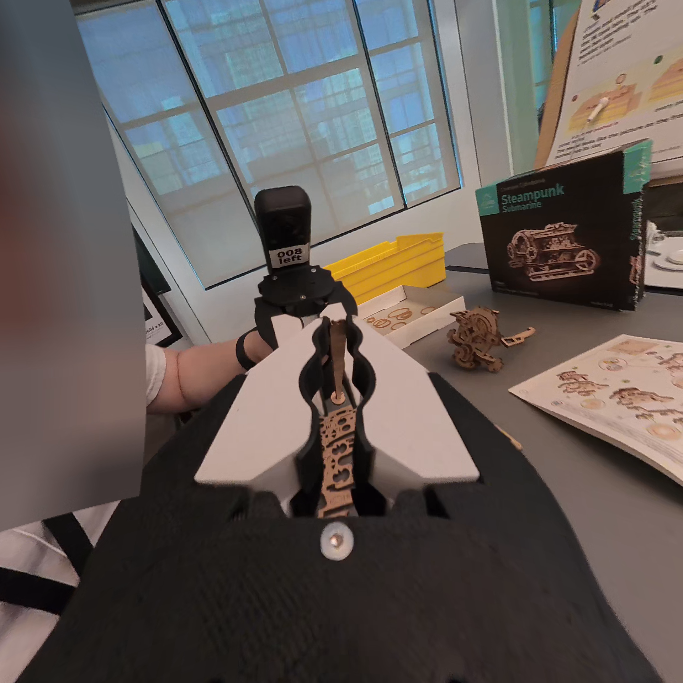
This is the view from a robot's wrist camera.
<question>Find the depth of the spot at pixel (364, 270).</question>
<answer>22.5 inches or so.</answer>
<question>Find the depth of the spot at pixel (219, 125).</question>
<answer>96.5 inches or so.</answer>
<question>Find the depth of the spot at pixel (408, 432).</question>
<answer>2.9 inches or so.</answer>
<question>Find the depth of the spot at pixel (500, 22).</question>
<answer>99.5 inches or so.</answer>
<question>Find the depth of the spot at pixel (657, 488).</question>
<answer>6.9 inches or so.</answer>
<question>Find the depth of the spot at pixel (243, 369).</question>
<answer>15.7 inches or so.</answer>
